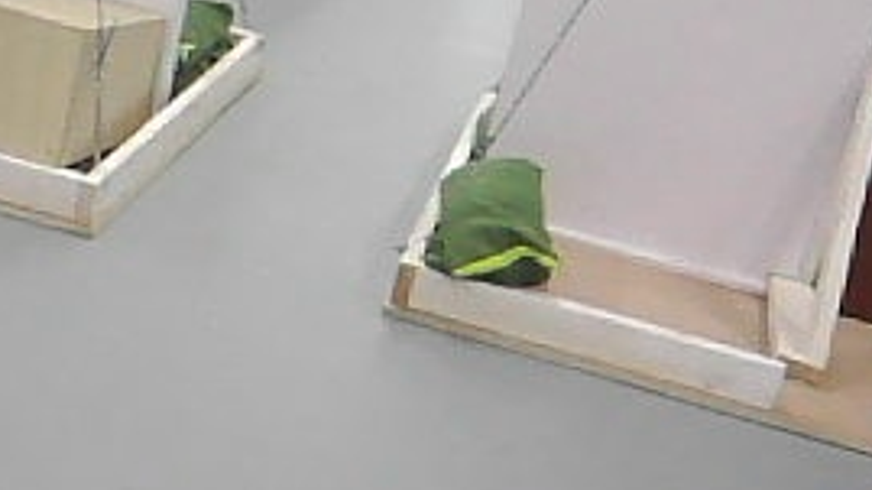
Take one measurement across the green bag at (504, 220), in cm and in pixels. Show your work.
Actual span ≈ 17.8 cm
Opposite edges: (440, 211), (545, 227)
Apparent span = √((545 - 440)² + (227 - 211)²) = 106 px
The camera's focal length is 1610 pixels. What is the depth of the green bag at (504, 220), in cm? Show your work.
Depth = focal length · actual span / apparent span = 1610 · 17.8 / 106 = 270.4 cm
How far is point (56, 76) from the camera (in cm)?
269.7
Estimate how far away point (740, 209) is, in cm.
302.1
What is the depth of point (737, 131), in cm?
297.4
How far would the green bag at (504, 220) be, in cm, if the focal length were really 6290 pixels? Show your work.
Depth = focal length · actual span / apparent span = 6290 · 17.8 / 106 = 1056.2 cm
